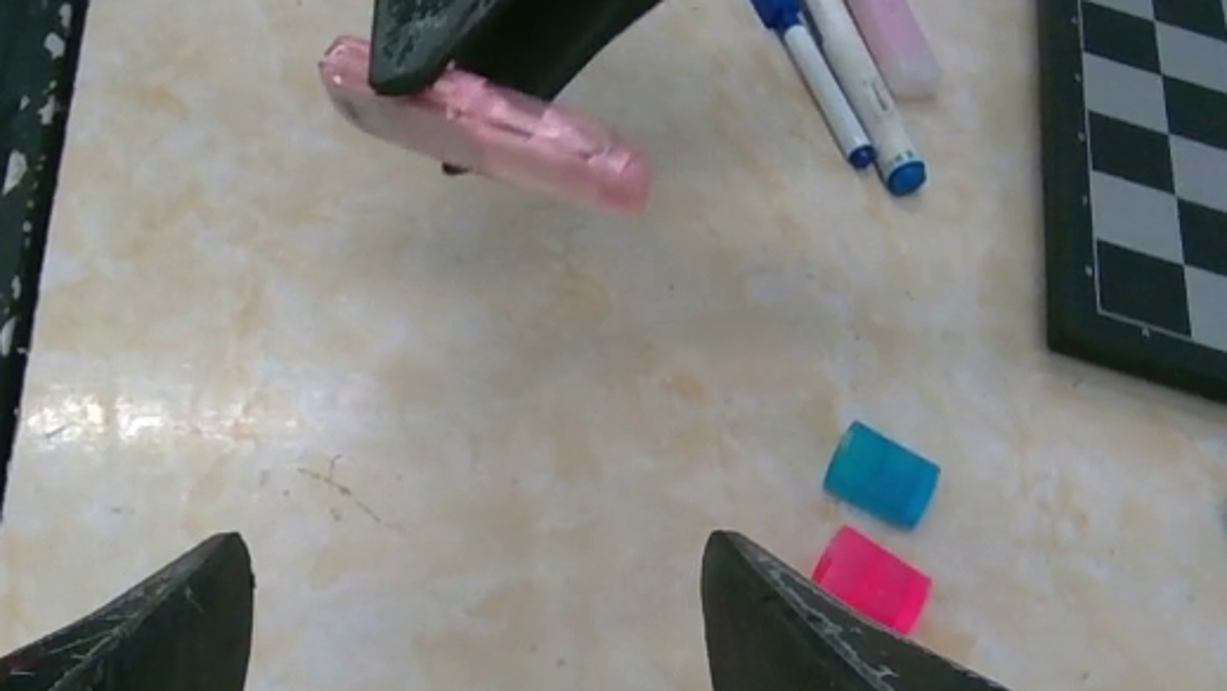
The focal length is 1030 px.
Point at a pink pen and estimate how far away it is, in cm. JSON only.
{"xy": [483, 121], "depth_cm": 19.9}
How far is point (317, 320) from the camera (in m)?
0.333
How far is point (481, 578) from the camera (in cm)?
29.9
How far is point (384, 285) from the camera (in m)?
0.344
